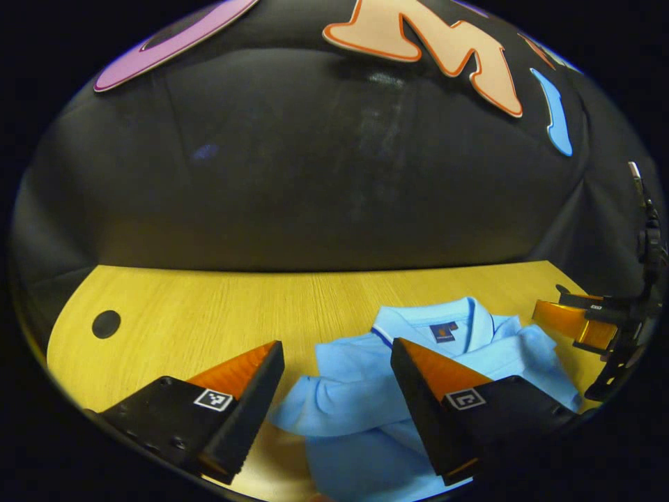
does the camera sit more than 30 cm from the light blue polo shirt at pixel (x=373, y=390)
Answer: no
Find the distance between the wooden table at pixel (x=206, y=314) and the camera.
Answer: About 19.4 cm.
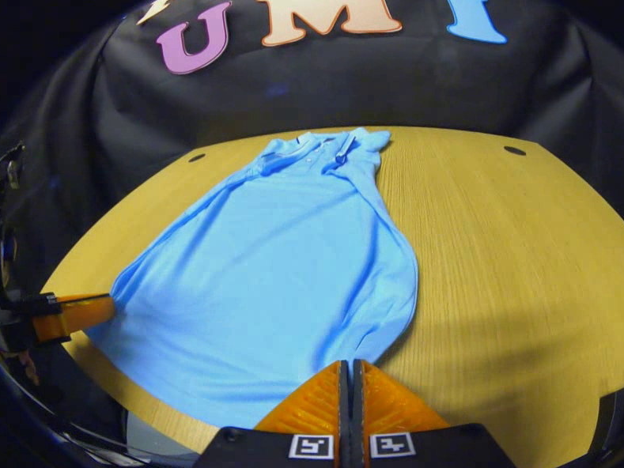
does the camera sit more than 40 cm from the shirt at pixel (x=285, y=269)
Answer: no
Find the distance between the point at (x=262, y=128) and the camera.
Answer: About 70.5 cm.
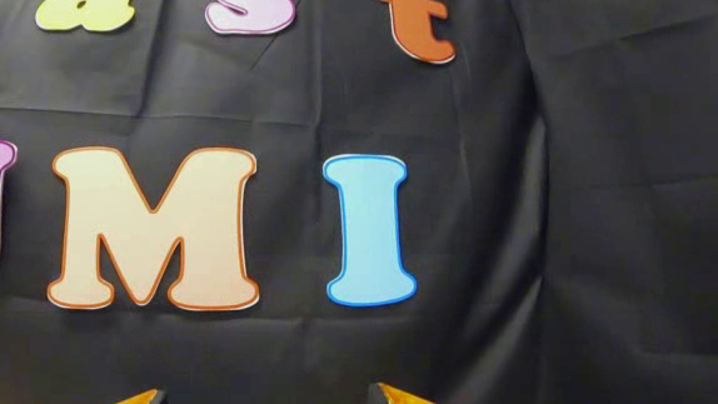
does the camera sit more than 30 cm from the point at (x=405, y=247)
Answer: yes
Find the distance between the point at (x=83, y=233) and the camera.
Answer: About 52.3 cm.
